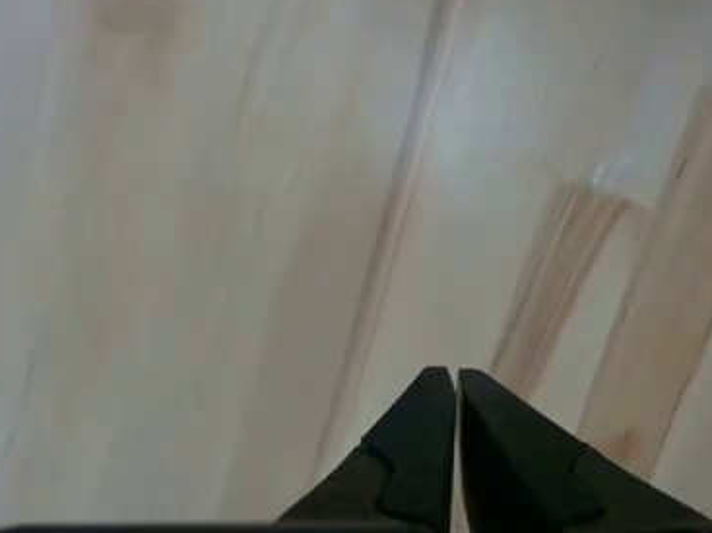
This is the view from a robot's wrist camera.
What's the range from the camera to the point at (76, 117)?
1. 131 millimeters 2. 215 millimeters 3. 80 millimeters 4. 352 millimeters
2
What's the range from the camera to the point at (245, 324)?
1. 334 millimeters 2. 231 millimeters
2
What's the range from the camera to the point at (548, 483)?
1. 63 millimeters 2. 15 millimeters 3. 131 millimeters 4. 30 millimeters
1
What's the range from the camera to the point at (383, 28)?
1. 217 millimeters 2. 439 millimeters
1
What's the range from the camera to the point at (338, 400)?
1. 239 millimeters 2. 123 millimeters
1
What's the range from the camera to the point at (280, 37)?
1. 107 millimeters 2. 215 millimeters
2
